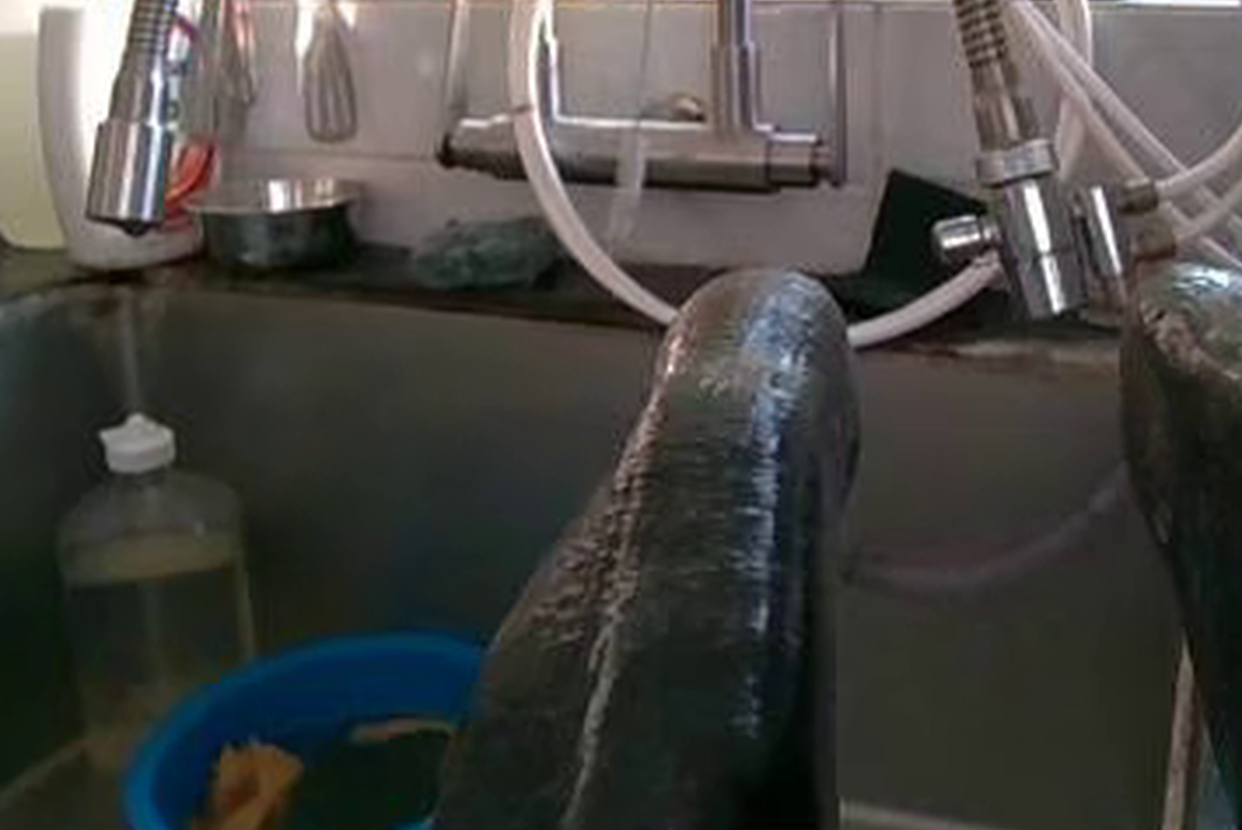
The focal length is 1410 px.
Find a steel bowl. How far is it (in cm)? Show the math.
Pixel: (264, 225)
Opposite edges: (201, 225), (351, 225)
Size in pixels = 351 - 201 = 150 px
True size ≈ 7.0 cm
Distance = focal length * true size / size in pixels = 1410 * 7.0 / 150 = 65.8 cm
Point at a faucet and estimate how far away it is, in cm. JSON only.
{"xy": [141, 120], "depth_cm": 46.9}
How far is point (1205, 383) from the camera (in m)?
0.09
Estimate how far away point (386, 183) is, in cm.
71.5
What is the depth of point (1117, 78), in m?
0.60
